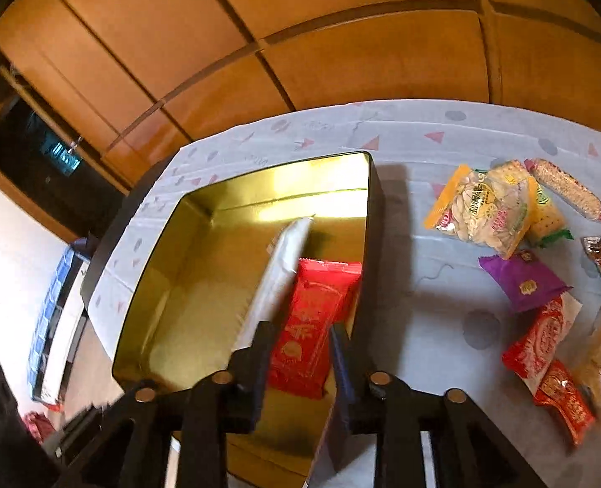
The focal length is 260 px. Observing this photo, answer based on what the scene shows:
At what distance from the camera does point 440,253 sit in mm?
192

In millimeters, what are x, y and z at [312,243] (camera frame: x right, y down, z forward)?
(12, -1, 254)

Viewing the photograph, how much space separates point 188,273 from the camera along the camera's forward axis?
1.056ft

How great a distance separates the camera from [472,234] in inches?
6.75

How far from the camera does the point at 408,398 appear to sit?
0.063m

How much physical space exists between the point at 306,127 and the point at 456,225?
296 mm

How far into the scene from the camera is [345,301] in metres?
0.194

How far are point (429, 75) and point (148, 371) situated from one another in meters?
0.580

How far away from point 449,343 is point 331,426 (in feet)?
0.340

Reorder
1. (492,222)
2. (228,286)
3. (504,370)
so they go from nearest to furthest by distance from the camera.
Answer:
(504,370)
(492,222)
(228,286)

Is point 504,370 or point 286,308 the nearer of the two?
point 504,370

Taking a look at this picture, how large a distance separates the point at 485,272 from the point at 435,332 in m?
0.066

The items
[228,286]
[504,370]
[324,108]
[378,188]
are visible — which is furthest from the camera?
[324,108]

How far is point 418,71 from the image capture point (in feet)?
0.987

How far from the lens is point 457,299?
6.56 inches

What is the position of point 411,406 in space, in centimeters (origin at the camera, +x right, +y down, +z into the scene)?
(3.3, 4.8, 6.0)

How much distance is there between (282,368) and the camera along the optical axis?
0.178 metres

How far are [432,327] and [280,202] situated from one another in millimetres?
221

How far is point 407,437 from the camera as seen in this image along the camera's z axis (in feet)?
0.158

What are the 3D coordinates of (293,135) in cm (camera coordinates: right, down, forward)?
(-1.2, -17.6, 39.2)

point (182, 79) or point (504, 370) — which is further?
point (182, 79)

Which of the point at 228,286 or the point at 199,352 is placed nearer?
the point at 199,352

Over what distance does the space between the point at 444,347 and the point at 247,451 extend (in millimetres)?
181
